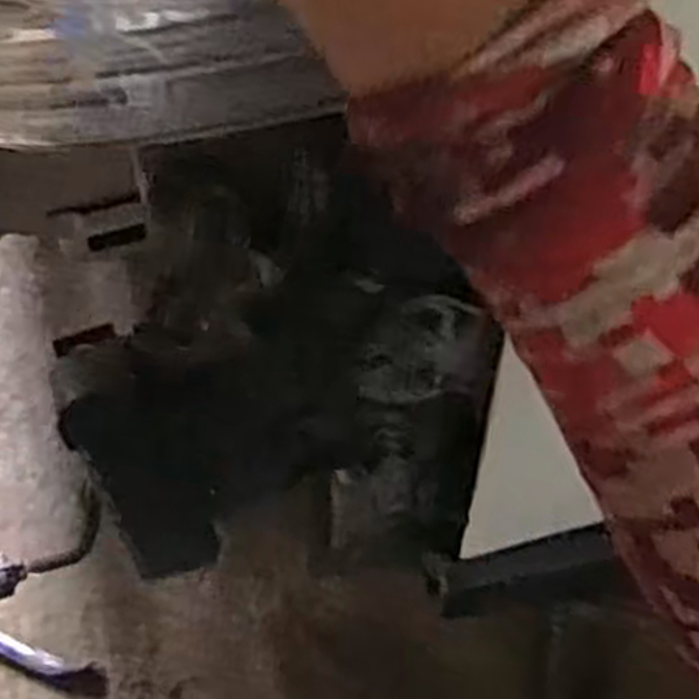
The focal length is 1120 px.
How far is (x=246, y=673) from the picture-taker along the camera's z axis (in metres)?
1.026

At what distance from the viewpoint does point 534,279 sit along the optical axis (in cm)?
23.6

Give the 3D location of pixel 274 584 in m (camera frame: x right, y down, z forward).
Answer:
(-0.074, 0.229, 1.079)

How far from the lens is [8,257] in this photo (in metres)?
1.276

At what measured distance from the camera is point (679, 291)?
0.750ft

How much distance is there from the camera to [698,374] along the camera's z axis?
23.5 cm

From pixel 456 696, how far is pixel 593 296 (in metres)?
0.817

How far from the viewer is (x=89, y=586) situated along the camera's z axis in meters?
1.092

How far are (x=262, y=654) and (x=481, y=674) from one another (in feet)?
0.669

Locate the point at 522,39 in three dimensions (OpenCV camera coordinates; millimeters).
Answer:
(31, -57, 212)

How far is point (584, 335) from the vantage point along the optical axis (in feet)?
0.777

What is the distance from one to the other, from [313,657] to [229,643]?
8.0cm

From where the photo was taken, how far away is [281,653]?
1054 mm

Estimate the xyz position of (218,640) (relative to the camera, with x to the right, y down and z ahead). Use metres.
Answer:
(-0.125, 0.278, 1.050)

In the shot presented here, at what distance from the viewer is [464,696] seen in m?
0.982
